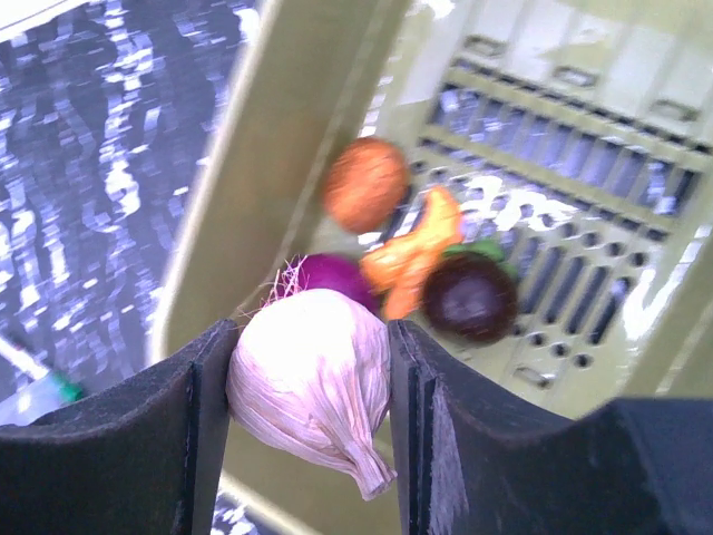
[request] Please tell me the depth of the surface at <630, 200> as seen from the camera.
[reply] 326 mm
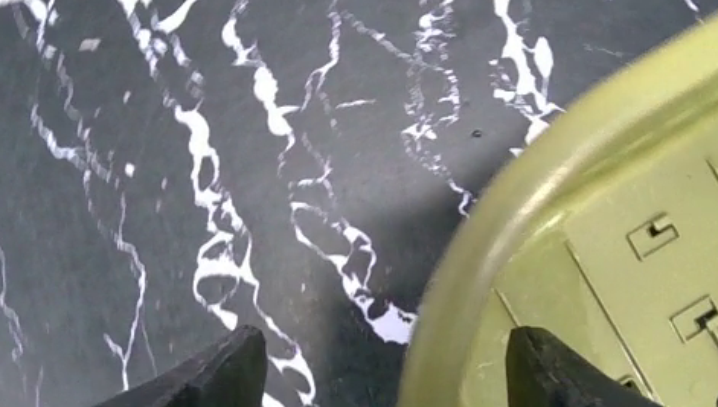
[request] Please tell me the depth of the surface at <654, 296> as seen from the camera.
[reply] 244 mm
